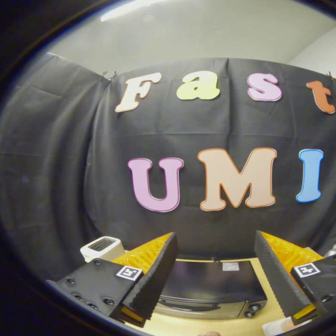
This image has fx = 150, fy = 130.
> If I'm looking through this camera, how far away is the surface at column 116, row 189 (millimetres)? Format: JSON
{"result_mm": 824}
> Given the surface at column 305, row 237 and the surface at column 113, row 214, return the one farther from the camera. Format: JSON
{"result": "surface at column 113, row 214"}
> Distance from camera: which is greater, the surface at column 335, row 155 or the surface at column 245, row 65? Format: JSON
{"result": "surface at column 245, row 65"}
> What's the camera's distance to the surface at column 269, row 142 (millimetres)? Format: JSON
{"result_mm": 568}
